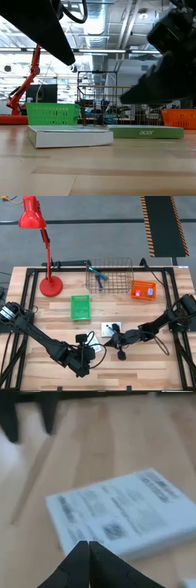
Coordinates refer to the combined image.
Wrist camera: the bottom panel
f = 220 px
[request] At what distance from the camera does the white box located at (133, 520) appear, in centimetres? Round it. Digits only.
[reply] 18
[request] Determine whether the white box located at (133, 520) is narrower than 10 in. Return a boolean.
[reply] true
